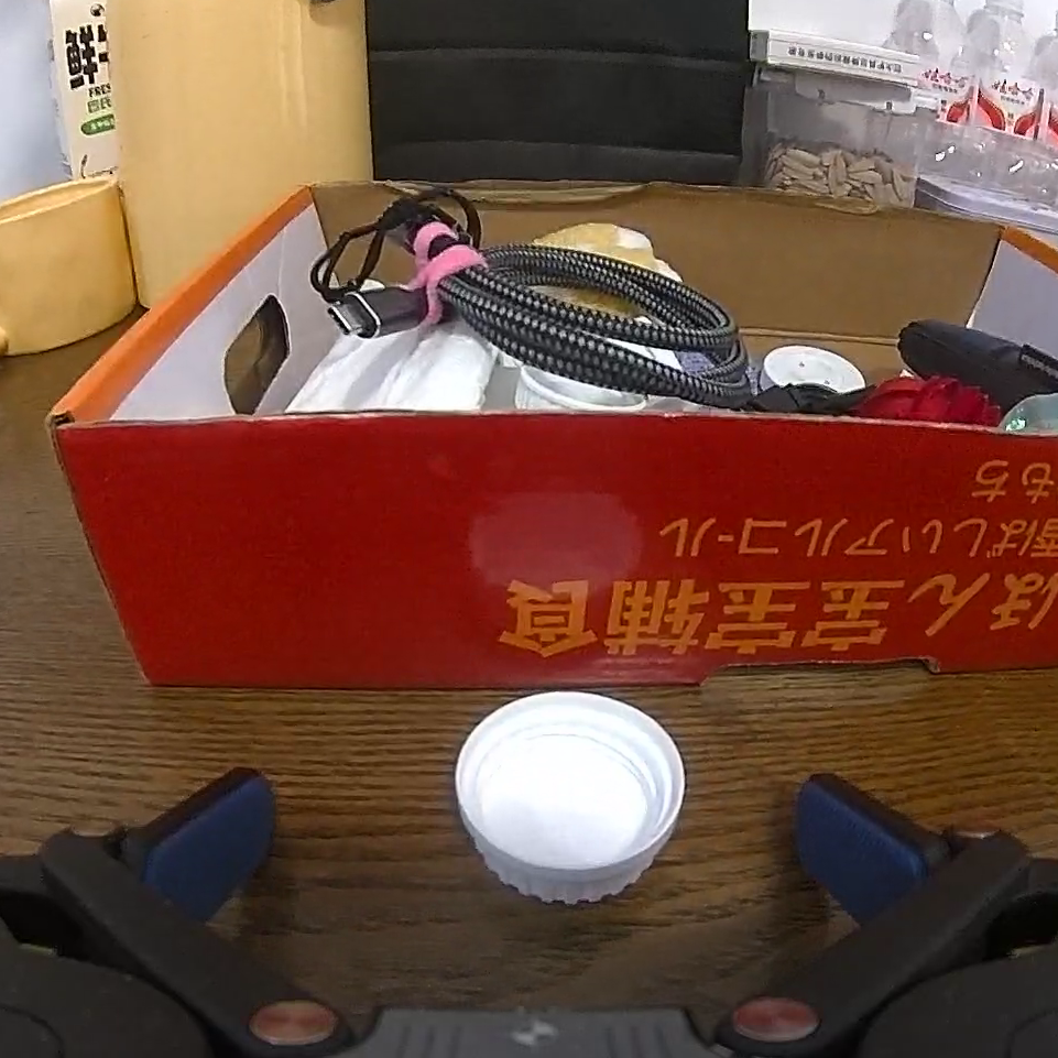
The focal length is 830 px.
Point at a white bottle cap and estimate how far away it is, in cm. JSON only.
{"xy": [571, 815], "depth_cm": 13.9}
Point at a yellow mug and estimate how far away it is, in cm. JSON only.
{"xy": [29, 281], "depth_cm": 34.1}
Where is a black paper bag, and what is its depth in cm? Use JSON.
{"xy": [559, 10], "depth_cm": 41.3}
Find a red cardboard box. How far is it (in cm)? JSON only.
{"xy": [345, 562], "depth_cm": 15.4}
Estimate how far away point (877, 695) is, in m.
0.18
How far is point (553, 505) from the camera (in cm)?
14.6
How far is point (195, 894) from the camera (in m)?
0.11
